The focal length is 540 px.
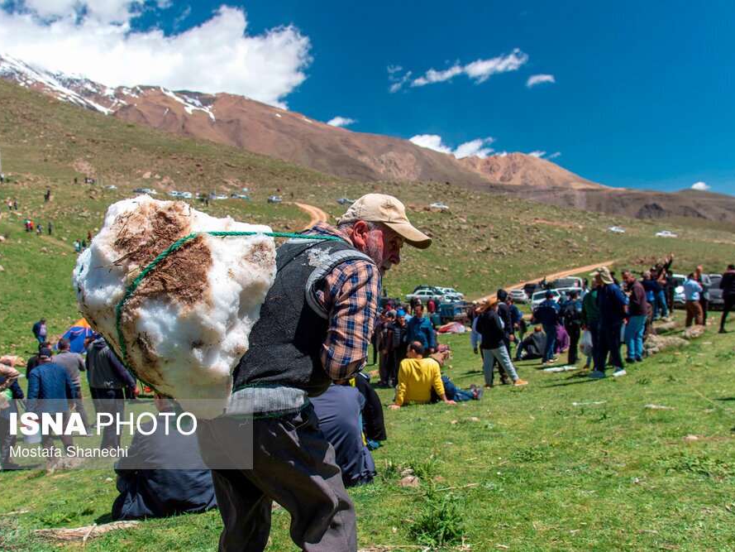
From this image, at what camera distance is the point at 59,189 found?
50.9 meters

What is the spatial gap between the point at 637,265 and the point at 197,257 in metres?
52.2

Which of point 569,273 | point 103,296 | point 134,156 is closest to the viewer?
point 103,296

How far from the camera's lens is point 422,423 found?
24.5 ft

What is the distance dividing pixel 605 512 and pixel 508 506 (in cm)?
67

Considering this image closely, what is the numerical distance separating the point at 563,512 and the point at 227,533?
96.4 inches

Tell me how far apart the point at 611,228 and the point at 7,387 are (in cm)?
6880

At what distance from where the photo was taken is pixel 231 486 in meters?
2.39

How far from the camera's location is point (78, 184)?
55069mm

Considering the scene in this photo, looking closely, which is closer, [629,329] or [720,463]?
[720,463]

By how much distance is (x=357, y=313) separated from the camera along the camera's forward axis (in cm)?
212

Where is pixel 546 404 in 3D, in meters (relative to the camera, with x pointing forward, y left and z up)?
(8.23, -2.73, -1.96)

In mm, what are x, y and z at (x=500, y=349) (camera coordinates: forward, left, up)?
(11113, -2740, -1514)

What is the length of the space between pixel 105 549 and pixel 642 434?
504 cm

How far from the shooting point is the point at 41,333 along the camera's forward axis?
20.3 m

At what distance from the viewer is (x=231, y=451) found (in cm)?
221

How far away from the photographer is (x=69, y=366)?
30.7ft

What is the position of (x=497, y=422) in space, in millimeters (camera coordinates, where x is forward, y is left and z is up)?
(7078, -1702, -1917)

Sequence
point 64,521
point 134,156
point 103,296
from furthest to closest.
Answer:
point 134,156
point 64,521
point 103,296

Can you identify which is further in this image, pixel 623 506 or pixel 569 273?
pixel 569 273

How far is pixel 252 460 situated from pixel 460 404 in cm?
719

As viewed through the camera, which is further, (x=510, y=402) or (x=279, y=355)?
(x=510, y=402)

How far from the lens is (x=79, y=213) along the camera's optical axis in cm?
4373
